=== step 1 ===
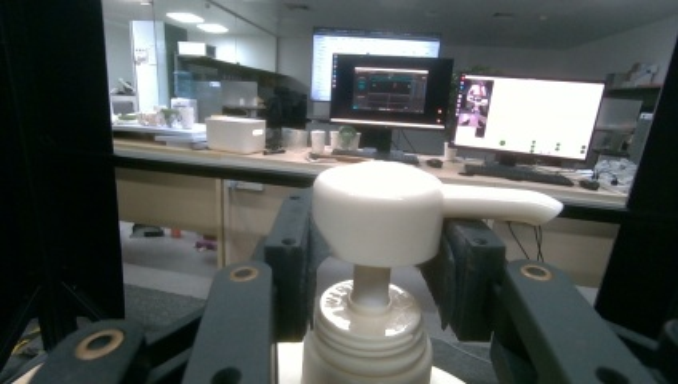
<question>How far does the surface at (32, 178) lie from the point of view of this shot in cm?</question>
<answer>110 cm</answer>
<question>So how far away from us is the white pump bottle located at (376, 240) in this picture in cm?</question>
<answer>8 cm</answer>
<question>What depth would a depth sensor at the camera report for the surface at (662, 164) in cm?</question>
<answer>91 cm</answer>
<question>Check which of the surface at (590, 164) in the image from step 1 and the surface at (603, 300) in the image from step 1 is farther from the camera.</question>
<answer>The surface at (590, 164) in the image from step 1</answer>
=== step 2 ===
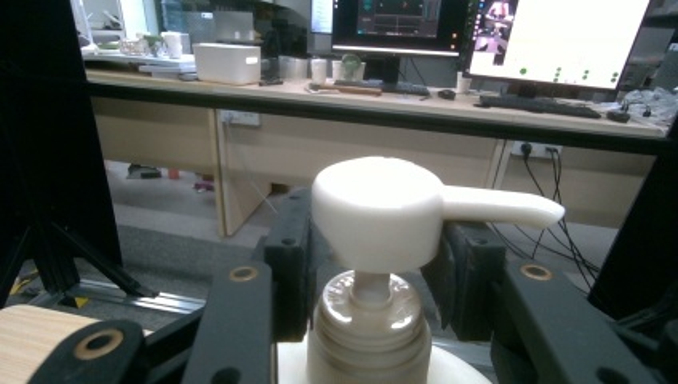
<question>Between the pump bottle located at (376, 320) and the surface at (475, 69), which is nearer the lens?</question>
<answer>The pump bottle located at (376, 320)</answer>
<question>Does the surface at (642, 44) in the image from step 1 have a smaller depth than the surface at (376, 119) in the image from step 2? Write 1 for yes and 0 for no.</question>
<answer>0</answer>
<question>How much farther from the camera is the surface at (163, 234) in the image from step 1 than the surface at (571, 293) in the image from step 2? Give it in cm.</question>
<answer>234 cm</answer>
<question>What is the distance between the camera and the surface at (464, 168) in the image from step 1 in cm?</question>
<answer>159 cm</answer>
